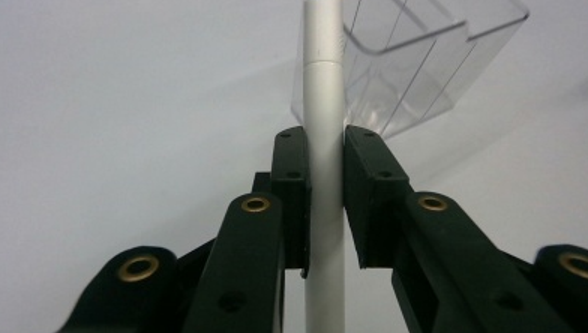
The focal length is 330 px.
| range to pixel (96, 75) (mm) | 260 |
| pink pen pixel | Not visible. |
